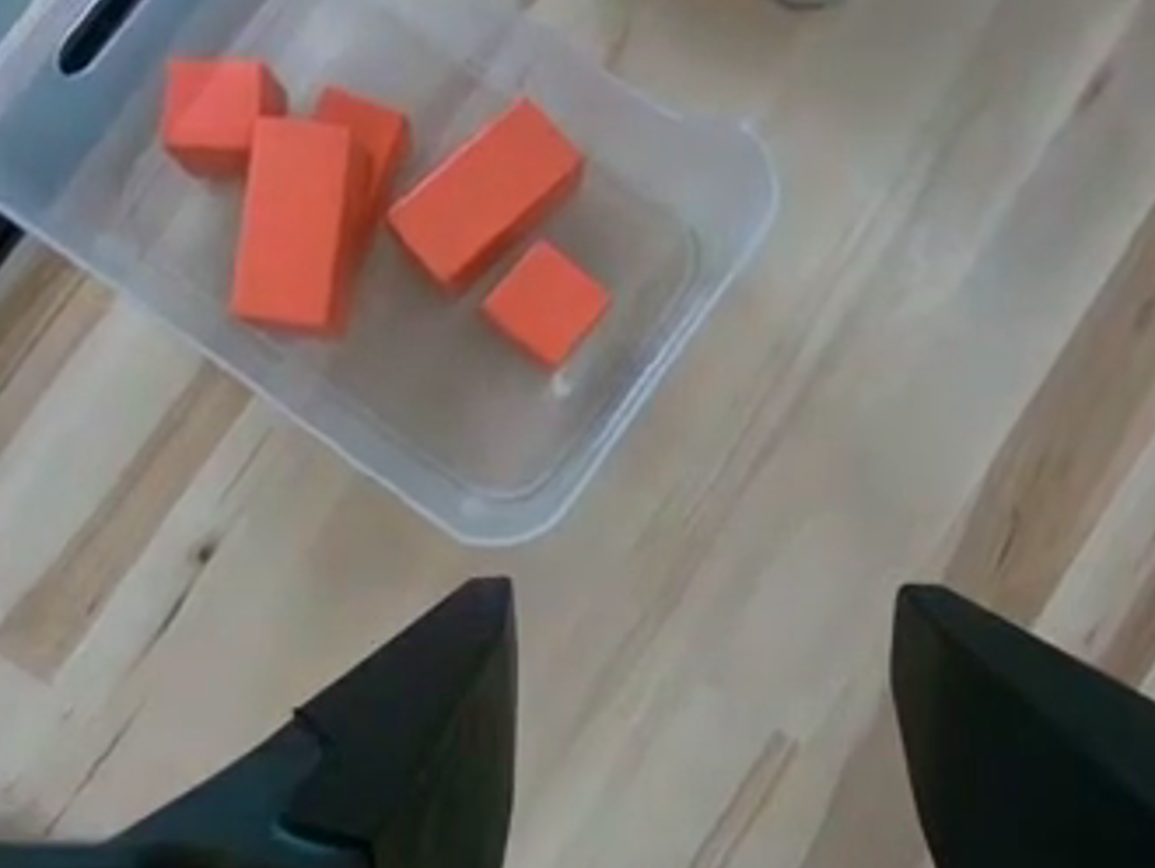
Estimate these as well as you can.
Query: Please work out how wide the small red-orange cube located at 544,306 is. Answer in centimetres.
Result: 3 centimetres
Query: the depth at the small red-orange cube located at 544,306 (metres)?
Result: 0.36 metres
